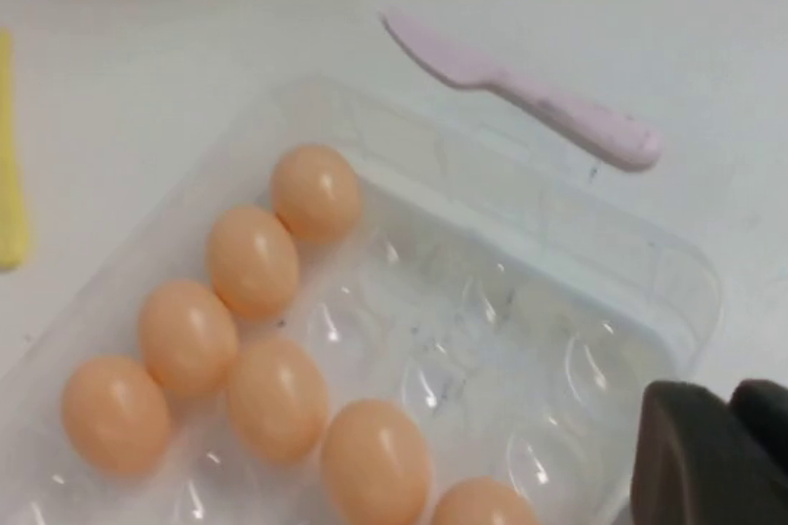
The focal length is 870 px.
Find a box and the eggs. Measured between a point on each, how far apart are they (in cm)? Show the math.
Box: pixel (674, 288), depth ≈ 39.6 cm
Eggs: pixel (251, 260), depth ≈ 39.9 cm
Difference across the image ≈ 19.3 cm
Depth difference = 39.9 − 39.6 = 0.3 cm
Total distance = √(difference across the image² + depth difference²) = √(19.3² + 0.3²) = 19.3 cm
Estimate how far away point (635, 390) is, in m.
0.38
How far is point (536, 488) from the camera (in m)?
0.37
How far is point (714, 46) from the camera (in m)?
0.46
